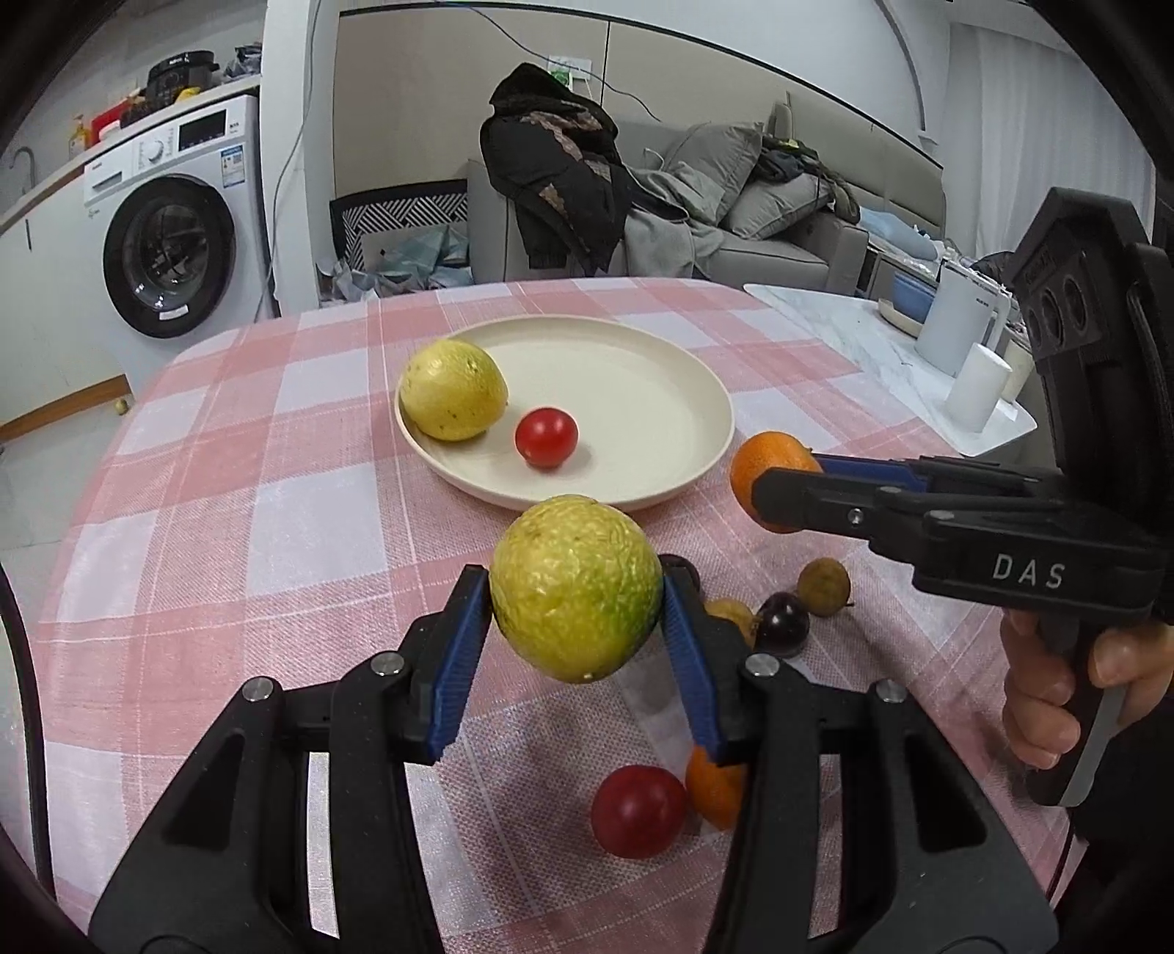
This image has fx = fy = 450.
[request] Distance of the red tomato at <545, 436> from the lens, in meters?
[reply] Approx. 0.222 meters.
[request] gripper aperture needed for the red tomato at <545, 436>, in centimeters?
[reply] Approx. 3.1 centimeters.
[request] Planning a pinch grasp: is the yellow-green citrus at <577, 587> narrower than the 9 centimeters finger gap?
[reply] Yes.
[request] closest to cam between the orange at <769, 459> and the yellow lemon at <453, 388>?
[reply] The orange.
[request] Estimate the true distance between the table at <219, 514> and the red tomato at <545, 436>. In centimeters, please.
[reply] Approx. 18.5 centimeters.
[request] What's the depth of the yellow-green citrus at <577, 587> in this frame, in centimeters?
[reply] Approx. 9.7 centimeters.
